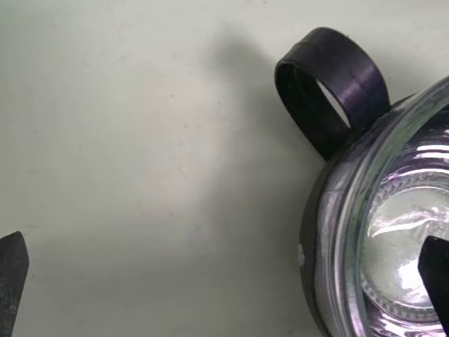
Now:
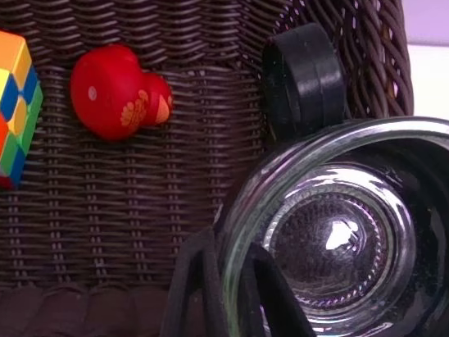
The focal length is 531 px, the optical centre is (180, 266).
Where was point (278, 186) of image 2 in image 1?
moved
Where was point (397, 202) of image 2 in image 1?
moved
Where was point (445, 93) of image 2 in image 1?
out of view
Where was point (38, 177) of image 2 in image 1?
out of view
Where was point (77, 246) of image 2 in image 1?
out of view
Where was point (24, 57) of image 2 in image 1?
out of view
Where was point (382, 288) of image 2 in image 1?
moved
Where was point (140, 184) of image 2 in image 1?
out of view
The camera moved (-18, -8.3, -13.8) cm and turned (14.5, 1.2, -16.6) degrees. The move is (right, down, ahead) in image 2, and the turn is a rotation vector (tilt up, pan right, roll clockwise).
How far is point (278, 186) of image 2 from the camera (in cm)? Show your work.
In image 1: it moved, so can't triangulate
Depth ≈ 11.0 cm
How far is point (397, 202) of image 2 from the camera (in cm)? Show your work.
In image 1: it moved, so can't triangulate
Depth ≈ 13.2 cm
